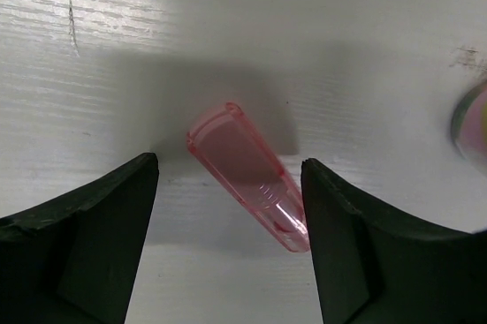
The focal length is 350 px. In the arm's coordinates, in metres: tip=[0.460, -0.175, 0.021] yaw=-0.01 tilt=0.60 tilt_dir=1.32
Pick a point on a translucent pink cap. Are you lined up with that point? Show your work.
Translucent pink cap: at (224, 140)
Spot straight below the gripper: (227, 162)
Error right in the picture ≈ -0.001 m
Error up in the picture ≈ 0.011 m
Picture right, in the arm's axes = (cos(yaw), sin(yaw)) = (cos(-0.01), sin(-0.01)) = (1.000, -0.010)
Picture up, in the arm's axes = (-sin(yaw), cos(yaw)) = (0.010, 1.000)
Move = error right · picture right + error up · picture up = -0.001 · (1.000, -0.010) + 0.011 · (0.010, 1.000) = (-0.001, 0.011) m
Goal = tip + move = (0.460, -0.175) + (-0.001, 0.011) = (0.459, -0.164) m
Length of the move = √((-0.001)² + 0.011²) = 0.011 m
Lined up (within 0.02 m)? 0.011 < 0.02, so yes
